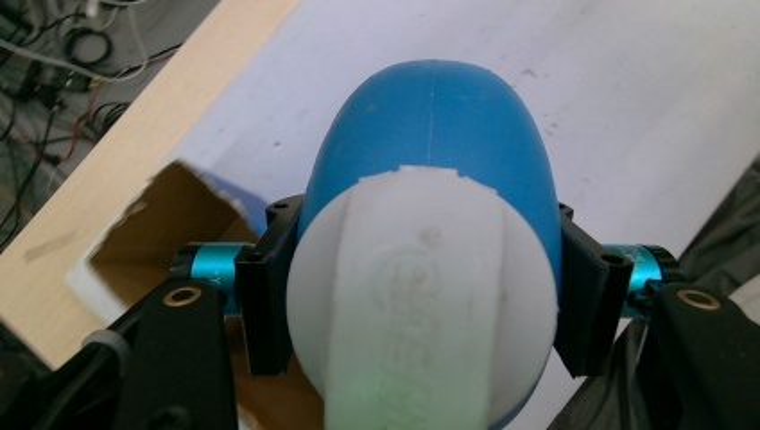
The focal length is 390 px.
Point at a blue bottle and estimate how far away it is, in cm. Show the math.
Position in the image: (431, 117)
Edges: (300, 244), (560, 244)
Span in pixels = 560 - 300 = 260 px
Physical span: about 5.4 cm
Depth = focal length * physical span / span in pixels = 390 * 5.4 / 260 = 8.1 cm
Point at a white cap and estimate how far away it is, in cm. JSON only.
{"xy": [422, 296], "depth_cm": 5.8}
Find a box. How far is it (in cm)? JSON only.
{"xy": [167, 223], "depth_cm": 32.0}
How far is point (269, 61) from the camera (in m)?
0.451
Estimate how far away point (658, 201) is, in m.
0.411
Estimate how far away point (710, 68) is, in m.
0.422
